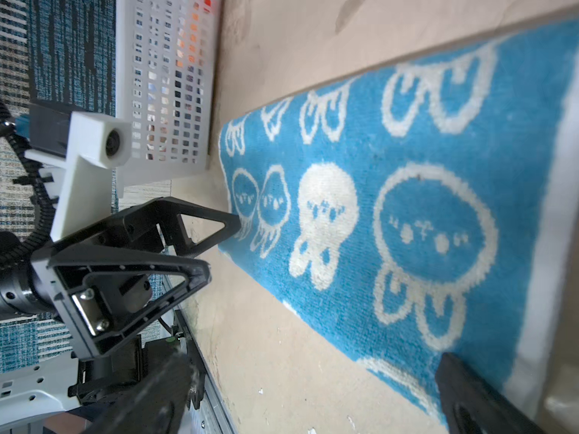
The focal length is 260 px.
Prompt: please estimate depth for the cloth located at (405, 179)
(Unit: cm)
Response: 10.8

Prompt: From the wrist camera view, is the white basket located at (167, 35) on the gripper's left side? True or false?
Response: true

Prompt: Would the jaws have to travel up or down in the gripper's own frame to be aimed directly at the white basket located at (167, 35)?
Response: up

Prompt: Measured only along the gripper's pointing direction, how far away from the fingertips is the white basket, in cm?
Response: 28.4

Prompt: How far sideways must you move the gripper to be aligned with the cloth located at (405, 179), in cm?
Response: right: 4.0

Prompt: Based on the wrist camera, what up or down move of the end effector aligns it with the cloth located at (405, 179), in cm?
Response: up: 5.5

